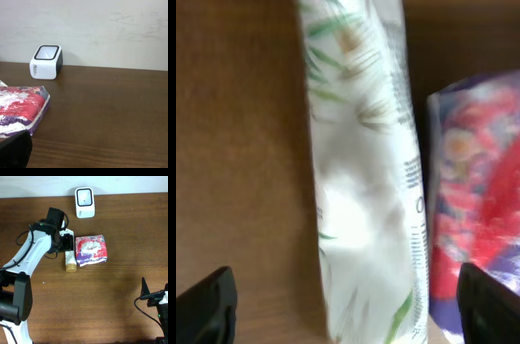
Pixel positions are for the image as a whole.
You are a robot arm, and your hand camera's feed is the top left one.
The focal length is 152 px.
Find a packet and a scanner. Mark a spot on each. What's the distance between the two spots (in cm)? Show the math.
Packet: at (5, 109), depth ≈ 28.6 cm
Scanner: at (46, 62), depth ≈ 50.2 cm
Gap in the image plane ≈ 12.1 cm
Depth gap = 50.2 - 28.6 = 21.6 cm
Total distance = √(gap in the image plane² + depth gap²) = √(12.1² + 21.6²) = 24.8 cm
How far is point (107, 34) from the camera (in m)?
0.577
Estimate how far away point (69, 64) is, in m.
0.646
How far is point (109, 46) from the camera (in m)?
0.598
